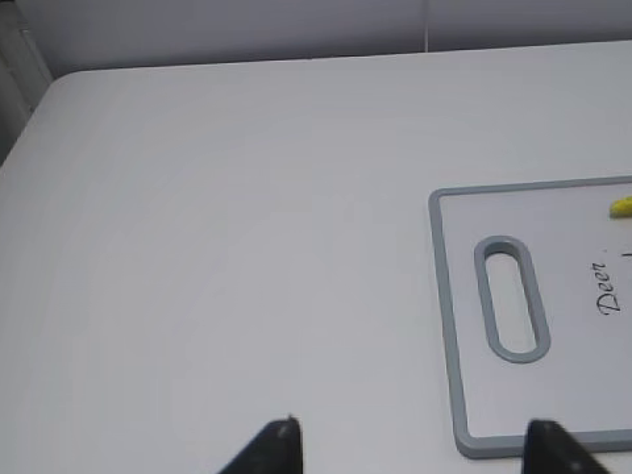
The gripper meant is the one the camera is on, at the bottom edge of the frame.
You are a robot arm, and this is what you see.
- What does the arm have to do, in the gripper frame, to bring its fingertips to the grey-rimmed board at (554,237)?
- Right by 0.111m; down by 0.053m; forward by 0.365m.
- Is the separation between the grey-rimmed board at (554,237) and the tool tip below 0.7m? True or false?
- True.
